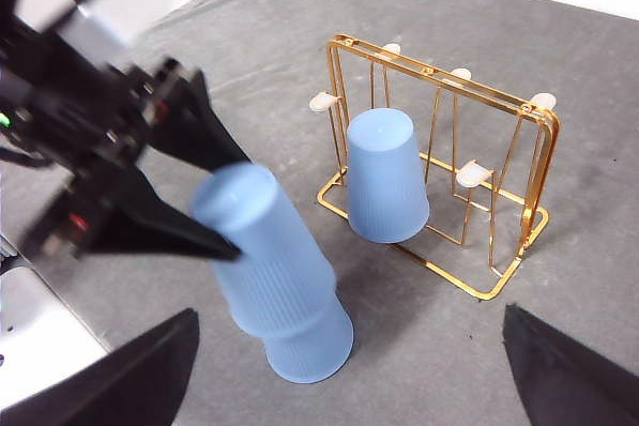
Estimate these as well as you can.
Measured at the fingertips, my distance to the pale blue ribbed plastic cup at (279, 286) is 8.3 in.
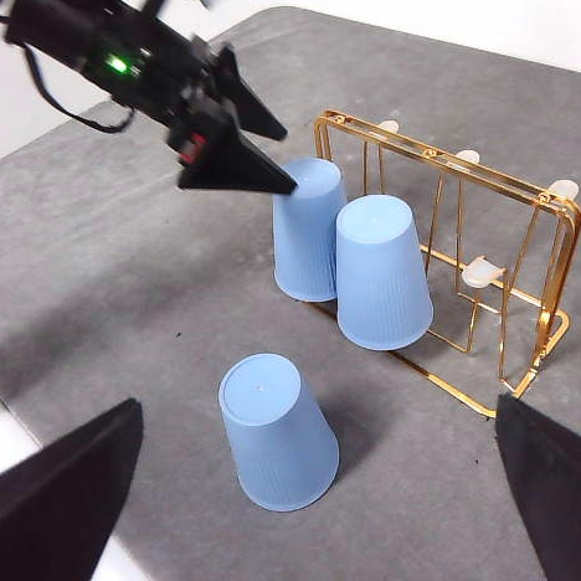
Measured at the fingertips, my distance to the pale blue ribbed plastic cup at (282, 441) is 10.1 in.
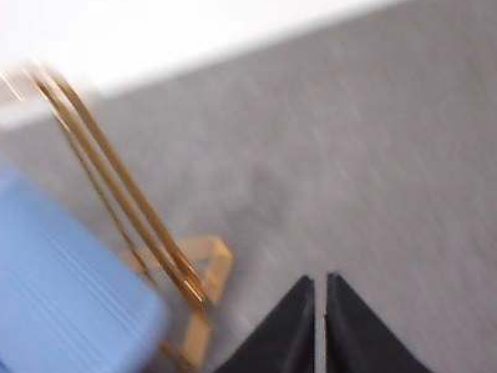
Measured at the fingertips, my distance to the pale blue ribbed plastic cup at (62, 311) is 7.9 in.
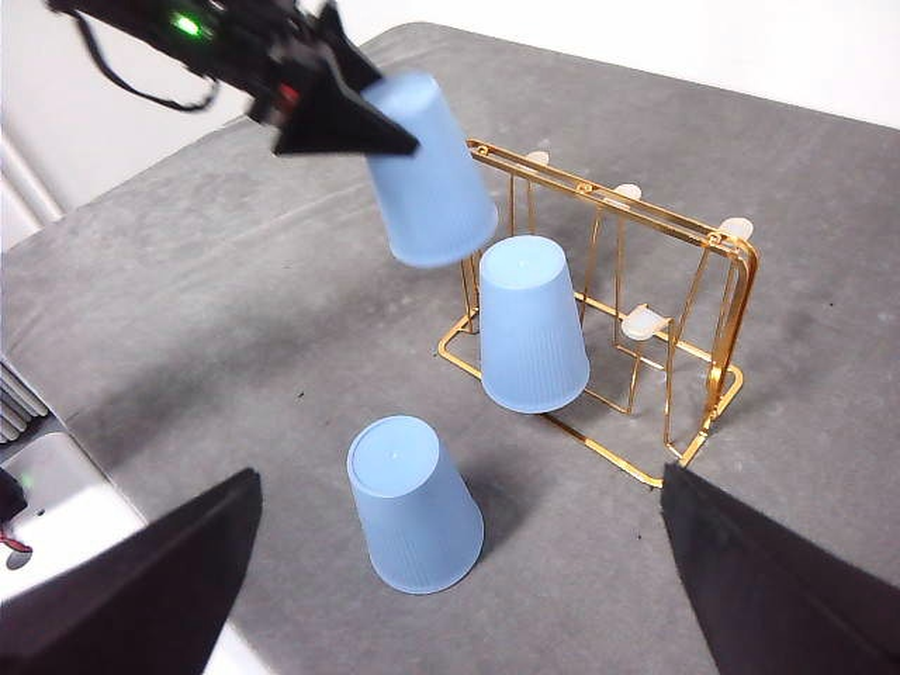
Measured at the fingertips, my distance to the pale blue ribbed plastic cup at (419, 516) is 10.1 in.
